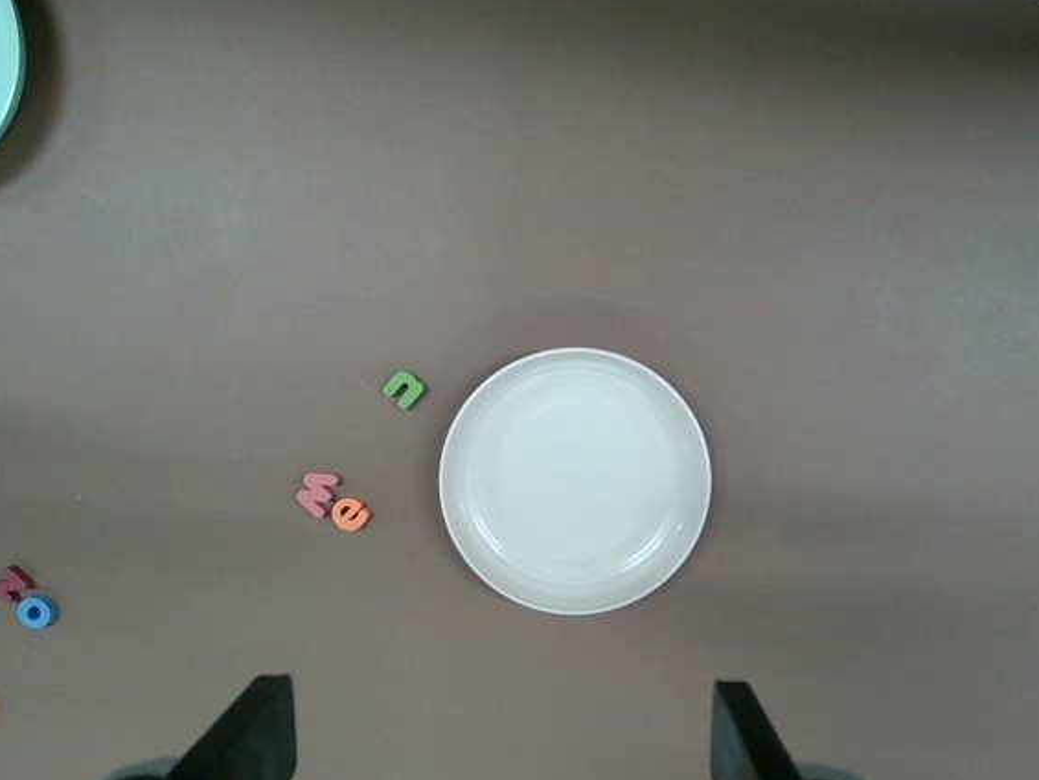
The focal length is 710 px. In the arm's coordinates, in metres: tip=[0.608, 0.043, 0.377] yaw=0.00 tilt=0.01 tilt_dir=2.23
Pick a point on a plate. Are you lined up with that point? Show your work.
Plate: at (574, 475)
Spot straight below the gripper: (540, 462)
Offset right in the picture ≈ 0.026 m
Offset up in the picture ≈ -0.010 m
Picture right, in the arm's axes = (cos(yaw), sin(yaw)) = (cos(0.00), sin(0.00)) = (1.000, 0.000)
Picture up, in the arm's axes = (-sin(yaw), cos(yaw)) = (0.000, 1.000)
Move = offset right * picture right + offset up * picture up = 0.026 * (1.000, 0.000) + (-0.010) * (0.000, 1.000) = (0.026, -0.010) m
Goal = tip + move = (0.608, 0.043) + (0.026, -0.010) = (0.634, 0.033) m
Distance to move = sqrt(0.026^2 + (-0.010)^2) = 0.028 m
Lined up (within 0.02 m)? 0.028 >= 0.02, so no
